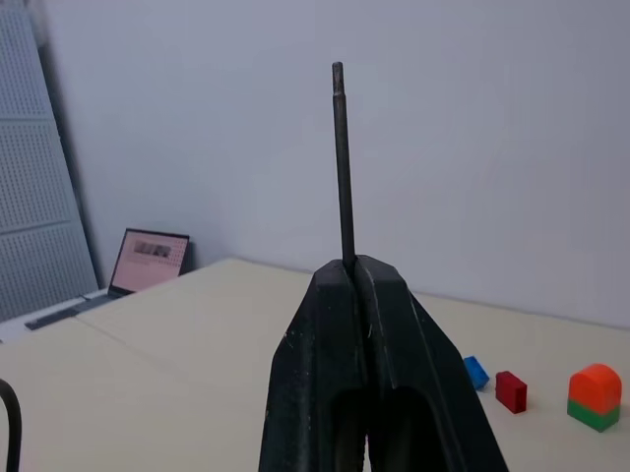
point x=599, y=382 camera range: 362 millimetres
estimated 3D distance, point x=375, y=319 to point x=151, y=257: 1111 millimetres
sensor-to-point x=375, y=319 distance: 71 millimetres
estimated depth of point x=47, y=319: 972 millimetres
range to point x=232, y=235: 932 millimetres
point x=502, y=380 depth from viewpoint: 410 millimetres
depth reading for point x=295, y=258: 839 millimetres
